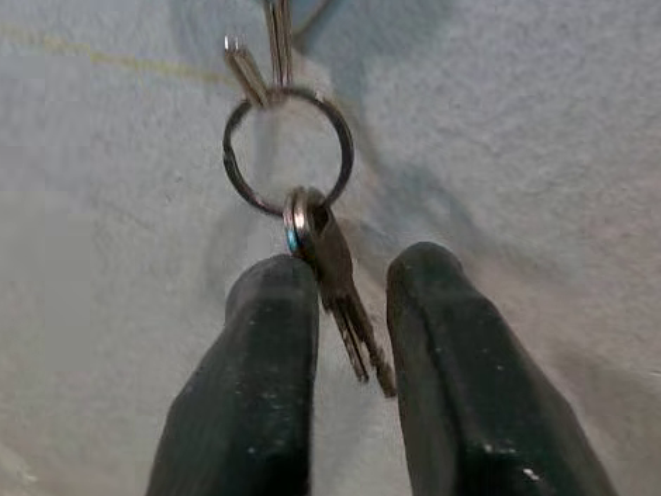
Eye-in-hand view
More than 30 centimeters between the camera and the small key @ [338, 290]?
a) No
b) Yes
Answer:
a
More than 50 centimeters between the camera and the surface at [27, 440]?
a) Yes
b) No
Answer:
b
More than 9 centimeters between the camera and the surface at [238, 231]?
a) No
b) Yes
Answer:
b
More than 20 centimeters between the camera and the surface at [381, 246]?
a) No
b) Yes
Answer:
a
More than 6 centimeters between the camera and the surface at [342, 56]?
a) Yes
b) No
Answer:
a
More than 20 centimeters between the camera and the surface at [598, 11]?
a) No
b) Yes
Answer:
a
